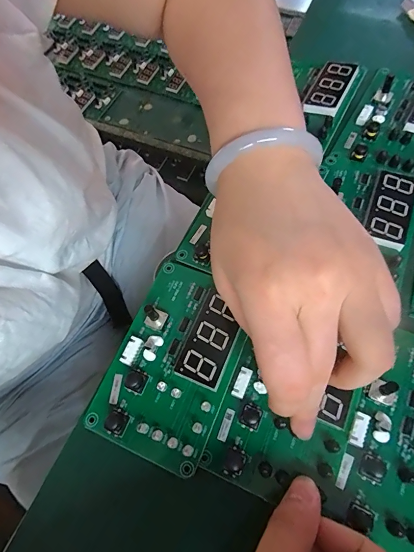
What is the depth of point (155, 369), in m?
0.216
